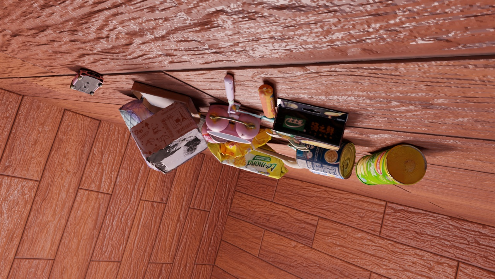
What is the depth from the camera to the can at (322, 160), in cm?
77.9
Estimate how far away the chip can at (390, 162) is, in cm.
71.9
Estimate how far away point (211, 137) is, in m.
0.875
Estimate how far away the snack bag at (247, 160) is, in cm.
105.9
